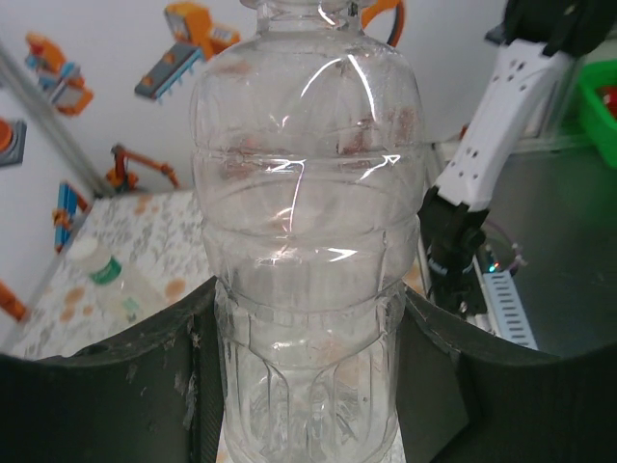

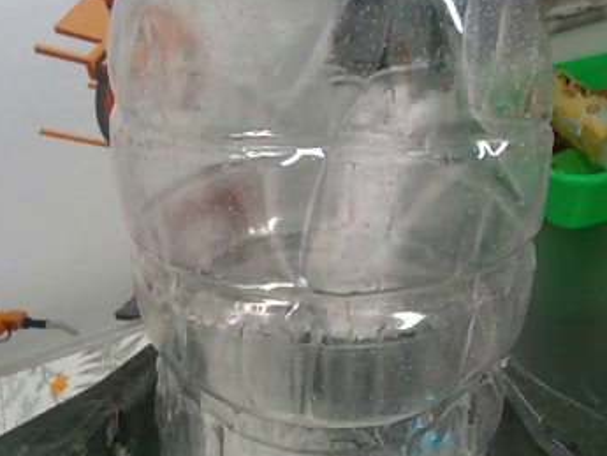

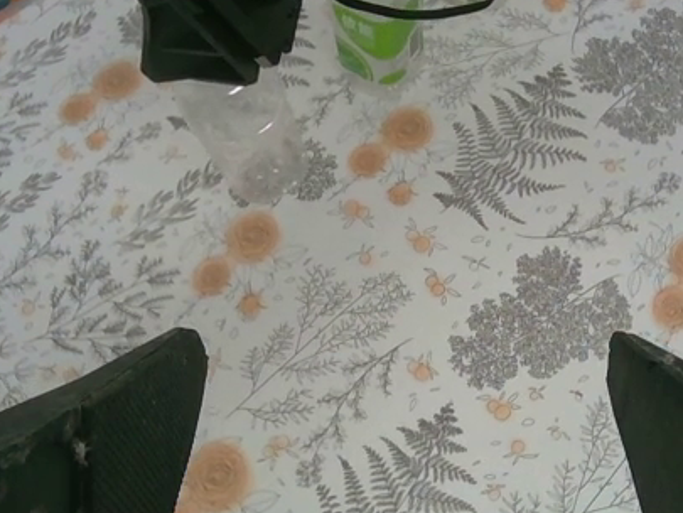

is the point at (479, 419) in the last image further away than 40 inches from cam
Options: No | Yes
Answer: No
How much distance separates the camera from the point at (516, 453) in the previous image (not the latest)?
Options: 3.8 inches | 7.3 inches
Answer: 3.8 inches
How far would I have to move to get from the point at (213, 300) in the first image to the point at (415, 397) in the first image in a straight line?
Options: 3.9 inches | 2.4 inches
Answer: 2.4 inches
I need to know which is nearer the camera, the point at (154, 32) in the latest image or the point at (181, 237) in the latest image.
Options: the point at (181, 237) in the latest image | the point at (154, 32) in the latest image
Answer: the point at (154, 32) in the latest image
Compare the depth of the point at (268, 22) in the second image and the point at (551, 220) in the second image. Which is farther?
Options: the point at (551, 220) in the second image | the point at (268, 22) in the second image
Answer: the point at (551, 220) in the second image
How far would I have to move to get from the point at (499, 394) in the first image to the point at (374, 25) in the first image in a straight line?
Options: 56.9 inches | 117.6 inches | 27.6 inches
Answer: 27.6 inches
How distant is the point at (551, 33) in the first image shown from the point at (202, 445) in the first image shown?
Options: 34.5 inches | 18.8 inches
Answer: 18.8 inches
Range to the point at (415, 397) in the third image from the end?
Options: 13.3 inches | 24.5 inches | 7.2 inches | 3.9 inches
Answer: 3.9 inches
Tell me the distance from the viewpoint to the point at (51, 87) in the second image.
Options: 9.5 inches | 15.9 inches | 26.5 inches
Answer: 26.5 inches
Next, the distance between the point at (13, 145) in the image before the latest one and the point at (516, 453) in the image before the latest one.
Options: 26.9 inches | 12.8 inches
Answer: 26.9 inches
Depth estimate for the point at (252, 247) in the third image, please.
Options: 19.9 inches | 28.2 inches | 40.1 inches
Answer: 19.9 inches
